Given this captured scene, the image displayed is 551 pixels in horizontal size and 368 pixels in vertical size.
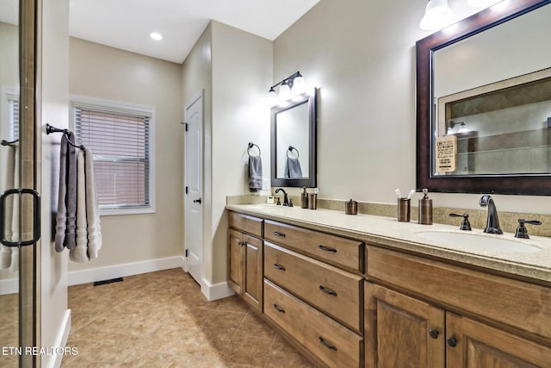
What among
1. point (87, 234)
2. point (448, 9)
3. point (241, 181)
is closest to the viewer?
point (448, 9)

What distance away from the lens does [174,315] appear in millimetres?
2223

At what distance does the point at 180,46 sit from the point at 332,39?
1912 millimetres

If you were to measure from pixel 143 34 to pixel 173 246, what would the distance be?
260cm

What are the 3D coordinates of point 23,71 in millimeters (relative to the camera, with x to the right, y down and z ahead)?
(-1082, -485, 1077)

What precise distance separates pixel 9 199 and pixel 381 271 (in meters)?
1.54

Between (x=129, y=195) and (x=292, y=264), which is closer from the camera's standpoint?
(x=292, y=264)

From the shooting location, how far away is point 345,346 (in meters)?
1.25

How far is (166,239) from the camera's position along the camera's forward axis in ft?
11.2

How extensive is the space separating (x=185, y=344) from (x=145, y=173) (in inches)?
87.6

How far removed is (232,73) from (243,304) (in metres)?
2.33

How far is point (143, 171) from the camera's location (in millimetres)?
3281

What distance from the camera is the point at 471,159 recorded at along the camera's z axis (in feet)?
4.33

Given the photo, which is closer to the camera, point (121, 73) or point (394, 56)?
point (394, 56)

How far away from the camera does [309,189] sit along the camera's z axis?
2.36 meters

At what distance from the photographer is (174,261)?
3.44 metres

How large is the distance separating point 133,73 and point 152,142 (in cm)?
88

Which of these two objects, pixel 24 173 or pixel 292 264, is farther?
pixel 292 264

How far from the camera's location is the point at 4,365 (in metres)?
0.93

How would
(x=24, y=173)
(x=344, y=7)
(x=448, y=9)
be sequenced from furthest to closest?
(x=344, y=7)
(x=448, y=9)
(x=24, y=173)

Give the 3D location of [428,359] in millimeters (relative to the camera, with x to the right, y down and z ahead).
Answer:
(571, 656, 936)

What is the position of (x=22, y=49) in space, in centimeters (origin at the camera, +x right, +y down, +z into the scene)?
(-108, -57, 107)

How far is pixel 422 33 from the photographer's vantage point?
1.51 m
